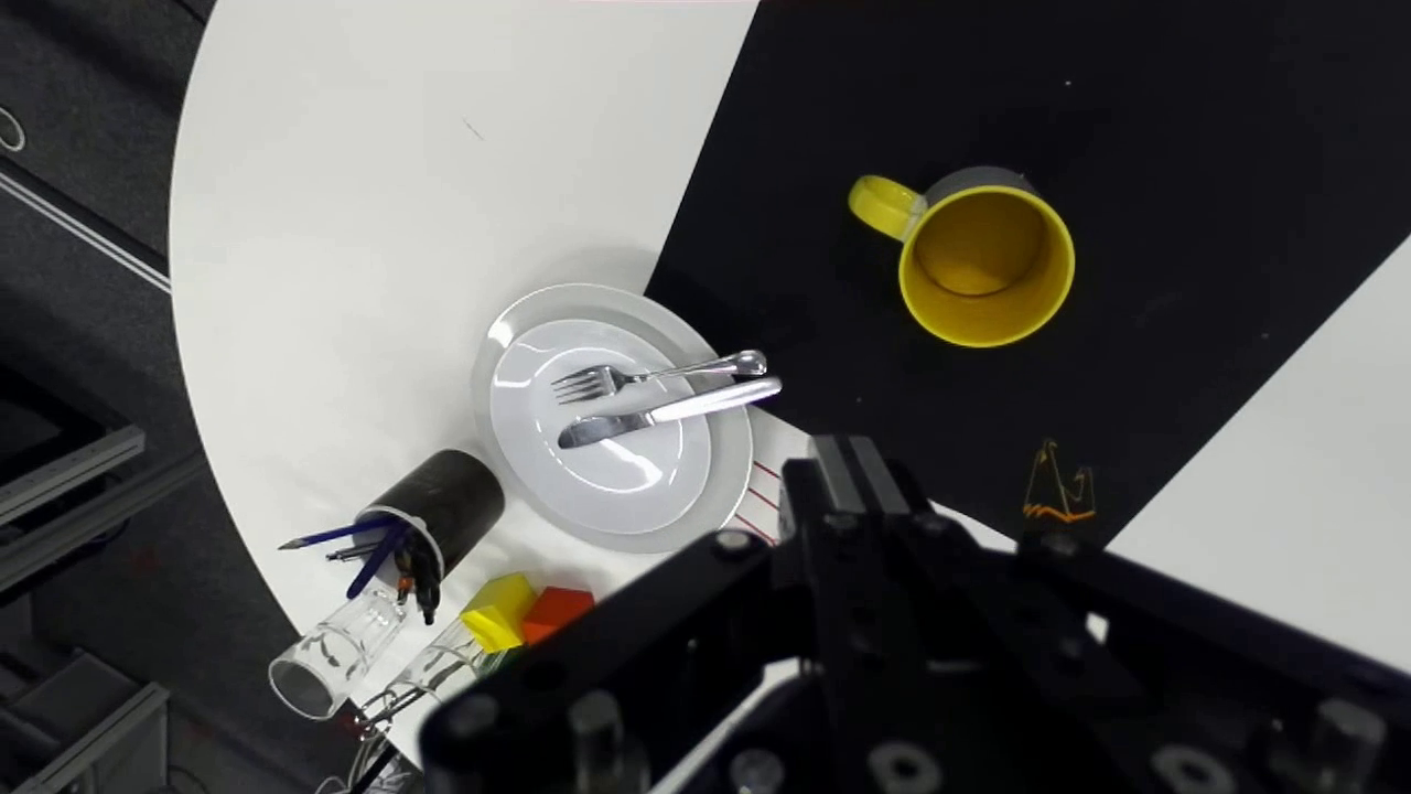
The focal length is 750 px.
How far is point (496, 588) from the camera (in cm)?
71.2
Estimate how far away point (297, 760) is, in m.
2.573
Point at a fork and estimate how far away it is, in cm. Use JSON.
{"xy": [595, 382], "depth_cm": 57.6}
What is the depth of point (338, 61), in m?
0.547
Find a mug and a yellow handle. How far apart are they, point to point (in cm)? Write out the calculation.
Mug: at (982, 233), depth ≈ 45.3 cm
Yellow handle: at (884, 202), depth ≈ 43.6 cm
Difference across the image ≈ 6.5 cm
Depth difference = 45.3 - 43.6 = 1.7 cm
Total distance = √(difference across the image² + depth difference²) = √(6.5² + 1.7²) = 6.7 cm
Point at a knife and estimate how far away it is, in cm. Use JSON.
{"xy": [595, 428], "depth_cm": 59.4}
